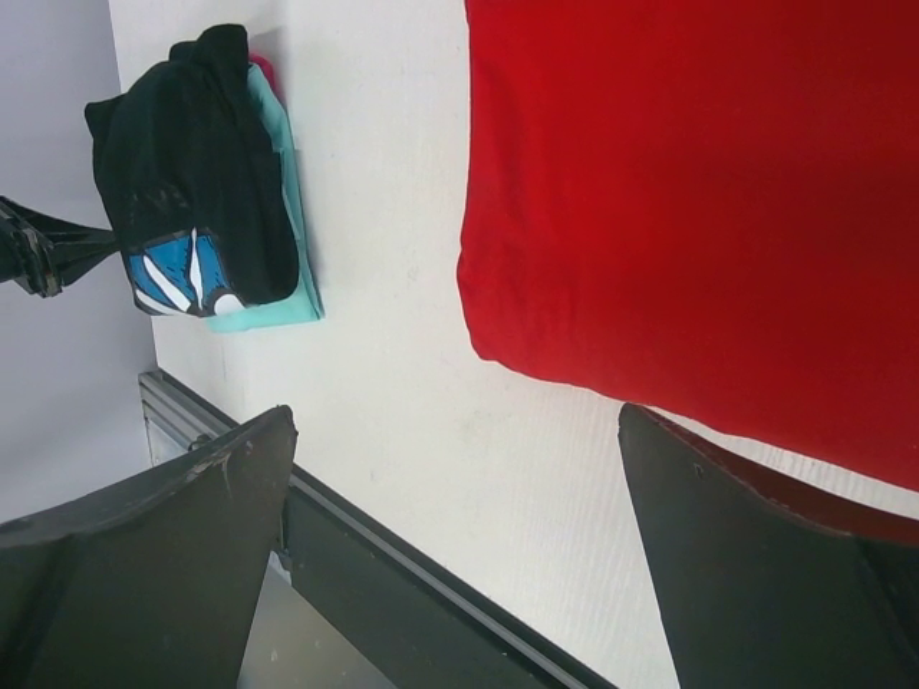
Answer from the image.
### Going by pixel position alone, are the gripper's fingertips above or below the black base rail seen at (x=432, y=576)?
Above.

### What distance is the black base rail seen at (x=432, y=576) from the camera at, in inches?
About 18.1 in.

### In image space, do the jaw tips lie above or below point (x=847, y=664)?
Above.

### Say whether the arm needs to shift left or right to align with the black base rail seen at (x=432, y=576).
Left.

